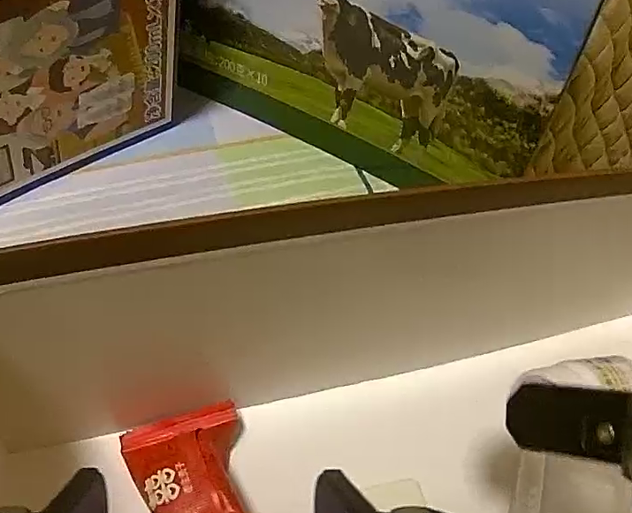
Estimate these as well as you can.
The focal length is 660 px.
Q: From the camera, how far is pixel (361, 317)? Answer in centimeters.
A: 23.8cm
Q: How much is the distance from pixel (283, 116) to pixel (361, 317)? Answer in centimeters.
A: 18.4cm
Q: What's the camera's distance to pixel (508, 501)? Answer in centimeters.
A: 26.1cm
Q: How far is pixel (283, 116) from me, looking through this camera? Answer in centimeters.
A: 38.5cm
Q: how far pixel (28, 170) from pixel (216, 146)
Answer in centimeters.
A: 10.9cm
Q: Pixel (28, 170) vs pixel (216, 146): is the first one nearer the camera? Return a boolean.
A: True
